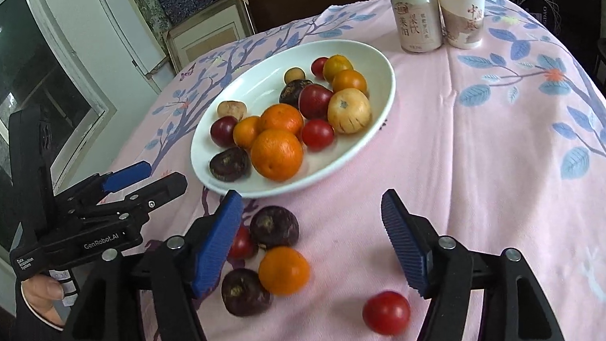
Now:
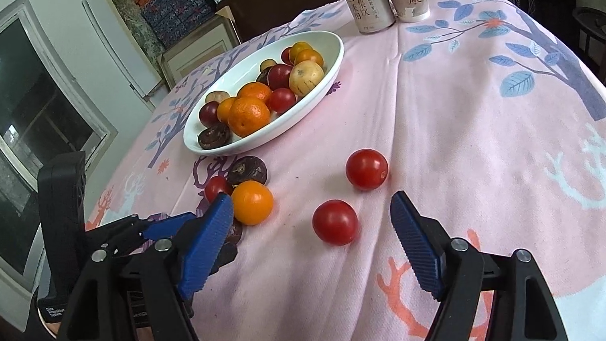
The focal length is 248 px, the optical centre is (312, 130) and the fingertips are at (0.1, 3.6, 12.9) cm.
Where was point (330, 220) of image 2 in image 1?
[383, 313]
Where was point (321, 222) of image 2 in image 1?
[372, 314]
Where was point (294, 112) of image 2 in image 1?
[335, 159]
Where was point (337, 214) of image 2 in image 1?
[391, 308]
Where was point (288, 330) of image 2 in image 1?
out of view
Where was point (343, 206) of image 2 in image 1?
[398, 298]
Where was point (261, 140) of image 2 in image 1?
[293, 189]
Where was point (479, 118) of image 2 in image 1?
[540, 204]
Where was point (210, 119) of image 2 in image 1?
[224, 138]
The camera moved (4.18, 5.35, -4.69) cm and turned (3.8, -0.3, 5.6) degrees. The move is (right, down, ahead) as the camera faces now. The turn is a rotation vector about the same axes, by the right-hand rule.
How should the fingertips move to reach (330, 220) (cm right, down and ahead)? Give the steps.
In image 1: (383, 313)
Lens distortion: too large to triangulate
Depth by eye ≈ 14.7 cm
Right of the camera ≈ 1.1 cm
Down from the camera ≈ 5.6 cm
From the fingertips = (right, down, depth) - fingertips = (1.1, 5.6, 14.7) - (0.1, 3.6, 12.9) = (1.0, 2.0, 1.8) cm
Between the fingers? no
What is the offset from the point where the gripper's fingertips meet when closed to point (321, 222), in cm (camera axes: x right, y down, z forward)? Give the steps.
In image 1: (372, 314)
Lens distortion: too large to triangulate
Depth by eye ≈ 14.9 cm
Right of the camera ≈ 0.5 cm
Down from the camera ≈ 5.8 cm
From the fingertips = (right, down, depth) - fingertips = (0.5, 5.8, 14.9) - (0.1, 3.6, 12.9) = (0.4, 2.2, 2.0) cm
Between the fingers? no
